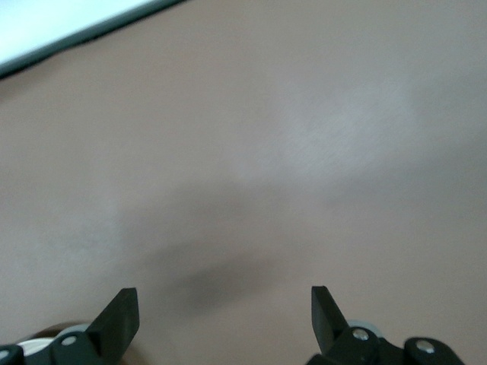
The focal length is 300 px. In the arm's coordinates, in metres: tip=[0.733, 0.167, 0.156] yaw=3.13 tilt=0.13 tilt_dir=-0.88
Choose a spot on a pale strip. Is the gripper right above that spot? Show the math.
Pale strip: pixel (60, 23)
Where the gripper would land: (247, 235)
Offset right in the picture ≈ -0.210 m
Offset up in the picture ≈ 0.243 m
Picture right, in the arm's axes = (cos(yaw), sin(yaw)) = (cos(3.13), sin(3.13)) = (-1.000, 0.012)
Picture up, in the arm's axes = (-sin(yaw), cos(yaw)) = (-0.012, -1.000)
Move = offset right × picture right + offset up × picture up = -0.210 × (-1.000, 0.012) + 0.243 × (-0.012, -1.000) = (0.207, -0.246) m
New position = tip + move = (0.733, 0.167) + (0.207, -0.246) = (0.940, -0.079) m
Distance to move = √(0.207² + (-0.246)²) = 0.322 m
Lined up (within 0.02 m)? 0.322 ≥ 0.02, so no
